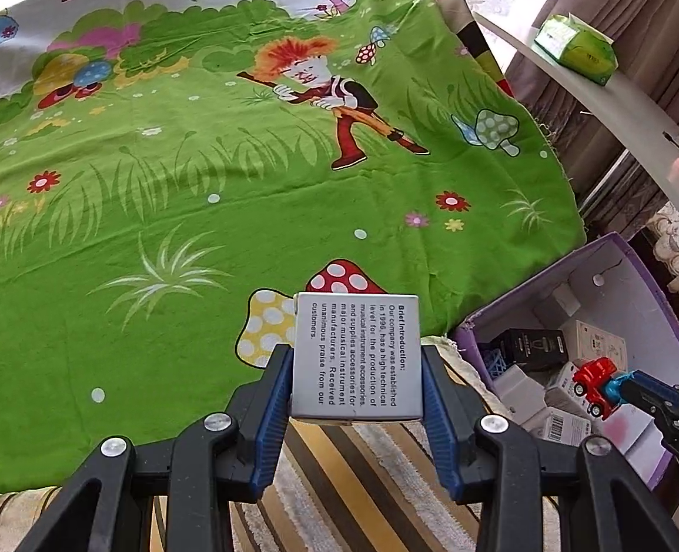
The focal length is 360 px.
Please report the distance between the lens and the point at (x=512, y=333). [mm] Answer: 340 millimetres
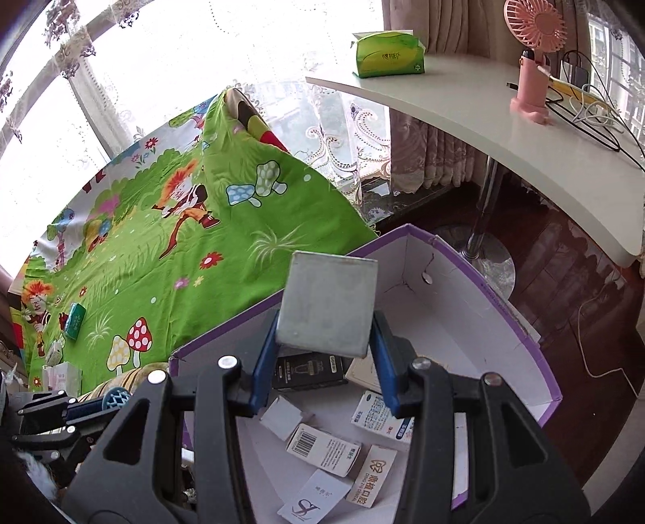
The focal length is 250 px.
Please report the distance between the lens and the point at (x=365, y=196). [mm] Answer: 1121 millimetres
